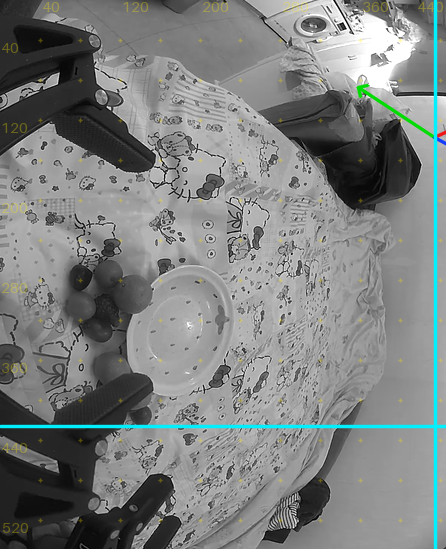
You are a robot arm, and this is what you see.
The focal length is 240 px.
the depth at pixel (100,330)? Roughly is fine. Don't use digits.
two hundred thirty-six millimetres
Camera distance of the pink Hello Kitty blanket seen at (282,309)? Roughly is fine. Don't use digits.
five hundred fifty-seven millimetres
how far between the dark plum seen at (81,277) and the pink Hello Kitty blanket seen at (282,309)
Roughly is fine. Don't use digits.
four hundred fifty-seven millimetres
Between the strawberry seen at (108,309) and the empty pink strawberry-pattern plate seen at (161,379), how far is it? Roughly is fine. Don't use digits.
one hundred forty-six millimetres
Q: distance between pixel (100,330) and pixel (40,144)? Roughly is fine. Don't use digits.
two hundred thirteen millimetres
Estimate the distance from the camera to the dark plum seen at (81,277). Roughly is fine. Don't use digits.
two hundred twelve millimetres
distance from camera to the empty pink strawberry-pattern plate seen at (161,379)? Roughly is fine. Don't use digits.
three hundred seventeen millimetres
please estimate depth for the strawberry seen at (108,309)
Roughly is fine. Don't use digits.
two hundred thirty-seven millimetres
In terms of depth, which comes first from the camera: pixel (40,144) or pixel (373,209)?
pixel (40,144)
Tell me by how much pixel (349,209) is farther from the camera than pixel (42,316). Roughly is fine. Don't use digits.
eight hundred seventy-one millimetres
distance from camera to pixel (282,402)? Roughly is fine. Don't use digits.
six hundred fifteen millimetres
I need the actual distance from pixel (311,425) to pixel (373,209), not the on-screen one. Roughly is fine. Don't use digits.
one thousand two hundred eighteen millimetres
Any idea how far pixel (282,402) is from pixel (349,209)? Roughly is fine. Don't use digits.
nine hundred fifty-one millimetres
